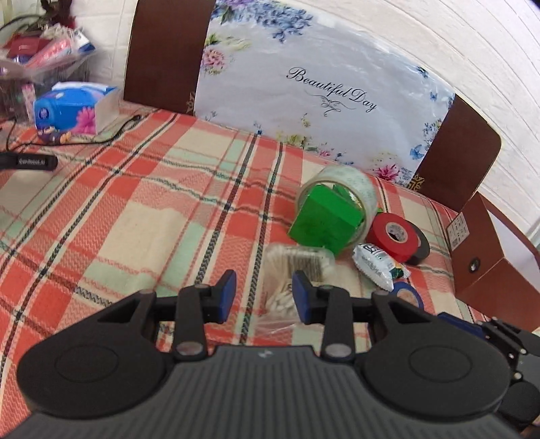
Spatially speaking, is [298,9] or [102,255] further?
[298,9]

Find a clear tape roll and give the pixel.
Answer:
(351, 182)

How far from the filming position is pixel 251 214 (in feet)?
0.936

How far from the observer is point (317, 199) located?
0.790 feet

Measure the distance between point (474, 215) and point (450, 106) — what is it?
0.216 meters

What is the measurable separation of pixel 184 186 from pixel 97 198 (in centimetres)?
10.4

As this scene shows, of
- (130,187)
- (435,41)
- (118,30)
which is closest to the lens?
(130,187)

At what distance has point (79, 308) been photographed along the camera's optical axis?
0.498 feet

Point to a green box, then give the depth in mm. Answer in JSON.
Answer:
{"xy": [322, 220], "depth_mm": 246}

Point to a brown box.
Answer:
(489, 247)

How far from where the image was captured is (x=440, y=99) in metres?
0.353

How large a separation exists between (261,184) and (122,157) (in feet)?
0.624

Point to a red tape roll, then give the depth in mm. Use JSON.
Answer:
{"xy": [393, 236], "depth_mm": 290}

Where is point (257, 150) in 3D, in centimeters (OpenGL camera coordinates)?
(-0.9, 10.7, -39.0)

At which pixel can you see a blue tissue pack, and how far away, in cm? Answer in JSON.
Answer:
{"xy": [74, 108], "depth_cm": 26.5}

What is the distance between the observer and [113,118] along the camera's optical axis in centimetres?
34.6

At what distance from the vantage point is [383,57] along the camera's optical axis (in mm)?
330

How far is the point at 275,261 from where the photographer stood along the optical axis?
0.730 ft

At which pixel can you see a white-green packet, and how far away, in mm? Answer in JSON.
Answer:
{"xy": [375, 265], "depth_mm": 242}

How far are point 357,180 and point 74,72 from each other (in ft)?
1.826

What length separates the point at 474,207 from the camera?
1.076ft

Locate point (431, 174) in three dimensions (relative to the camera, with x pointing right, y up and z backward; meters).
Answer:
(0.367, 0.095, -0.456)

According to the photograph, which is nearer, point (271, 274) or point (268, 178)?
point (271, 274)
